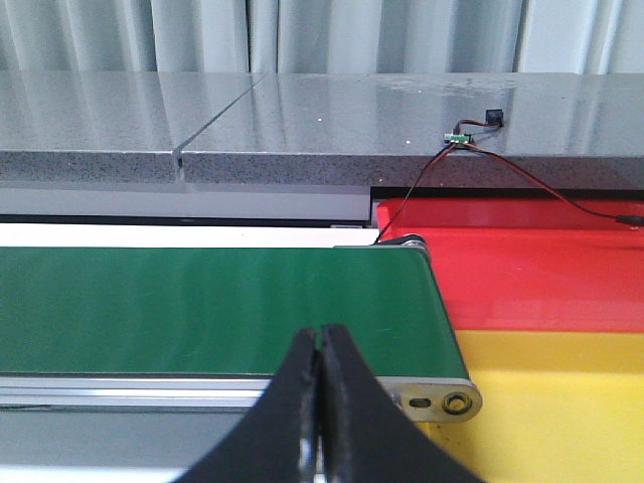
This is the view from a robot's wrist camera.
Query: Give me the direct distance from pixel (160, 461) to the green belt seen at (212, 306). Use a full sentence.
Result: Pixel (160, 461) and the green belt seen at (212, 306) are 4 in apart.
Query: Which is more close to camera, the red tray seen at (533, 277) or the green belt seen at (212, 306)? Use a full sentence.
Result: Of the red tray seen at (533, 277) and the green belt seen at (212, 306), the shallower in depth is the green belt.
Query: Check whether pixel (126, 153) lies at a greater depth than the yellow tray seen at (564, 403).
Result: Yes
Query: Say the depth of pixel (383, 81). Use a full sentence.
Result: Pixel (383, 81) has a depth from the camera of 38 in.
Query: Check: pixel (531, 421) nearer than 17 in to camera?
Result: Yes
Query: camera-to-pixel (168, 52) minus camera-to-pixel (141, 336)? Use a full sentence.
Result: Along the optical axis, pixel (168, 52) is offset behind pixel (141, 336) by 30 in.
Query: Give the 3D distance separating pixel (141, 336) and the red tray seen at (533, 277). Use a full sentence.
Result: Taking depth into account, pixel (141, 336) and the red tray seen at (533, 277) are 14 in apart.
